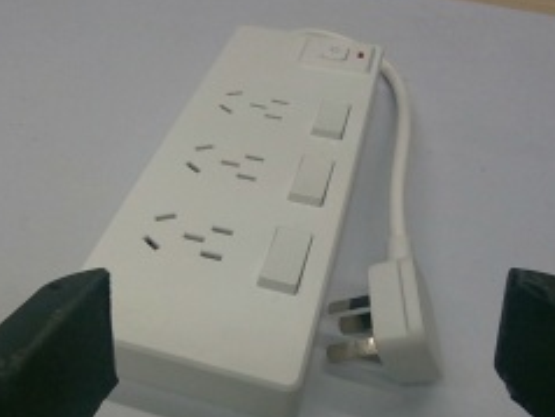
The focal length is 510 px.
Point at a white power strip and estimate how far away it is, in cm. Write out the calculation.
Location: (220, 243)
Edges: (134, 187), (336, 236)
Span in the image = √((336 − 134)² + (236 − 187)²) = 208 px
Physical span ≈ 8.4 cm
Distance = focal length × physical span / span in the image = 510 × 8.4 / 208 = 20.6 cm
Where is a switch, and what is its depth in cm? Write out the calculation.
Location: (280, 273)
Edges: (267, 255), (303, 265)
Span in the image = √((303 − 267)² + (265 − 255)²) = 37 px
Physical span ≈ 1.3 cm
Distance = focal length × physical span / span in the image = 510 × 1.3 / 37 = 17.9 cm
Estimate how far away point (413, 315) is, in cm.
15.8
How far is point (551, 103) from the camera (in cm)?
29.4
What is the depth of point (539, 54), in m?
0.328
